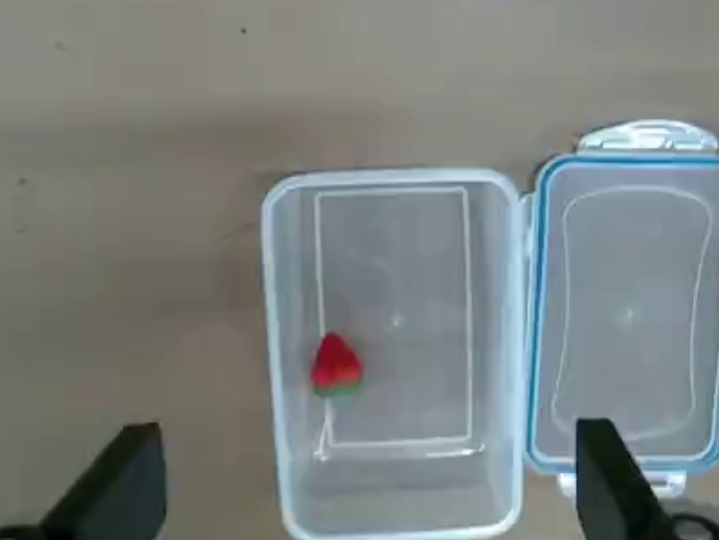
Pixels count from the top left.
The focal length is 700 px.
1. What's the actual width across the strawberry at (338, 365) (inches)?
1.1
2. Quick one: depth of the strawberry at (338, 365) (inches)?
16.2
